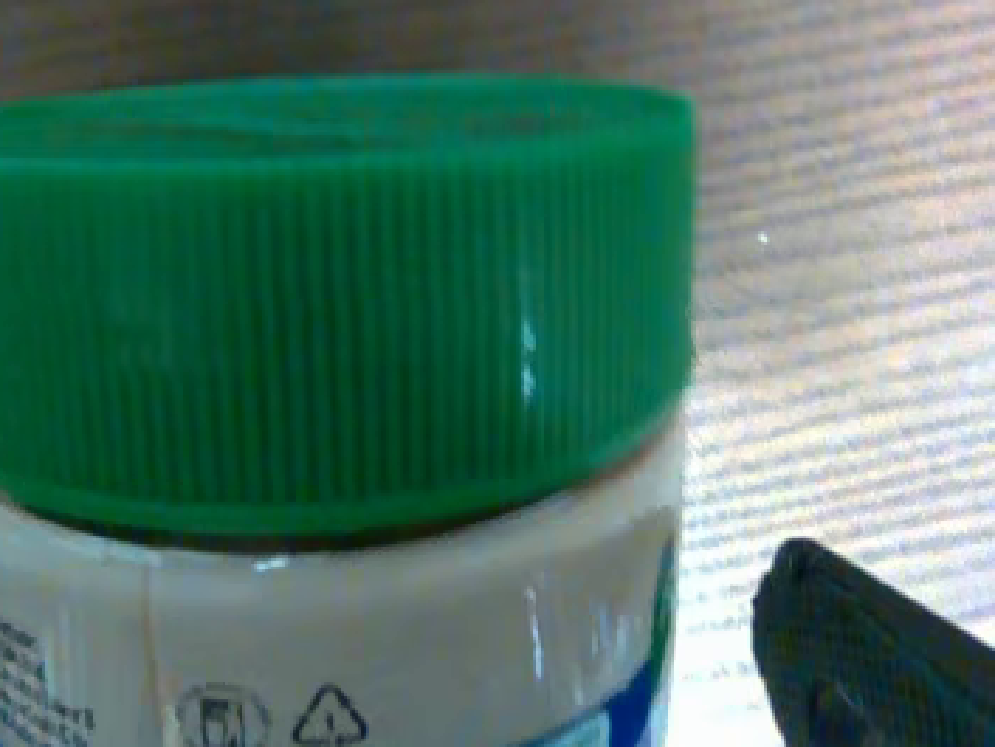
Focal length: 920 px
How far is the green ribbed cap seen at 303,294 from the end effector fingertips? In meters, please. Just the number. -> 0.048
